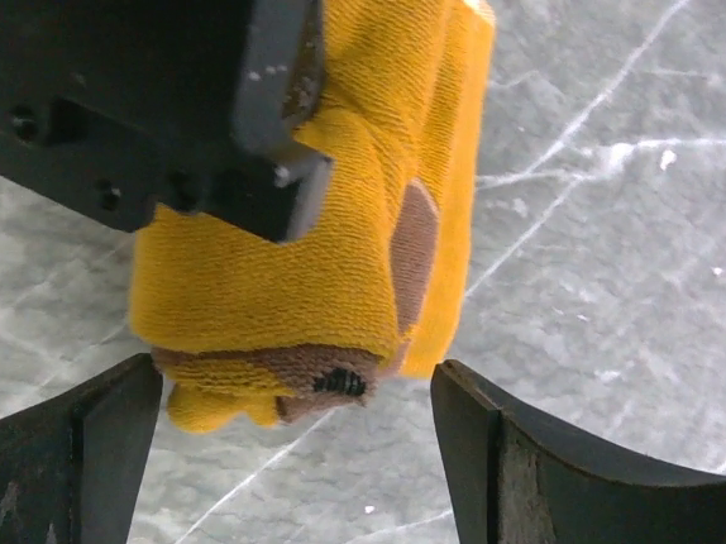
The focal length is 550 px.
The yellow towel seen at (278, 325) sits 0.029 m from the gripper's fingertips.
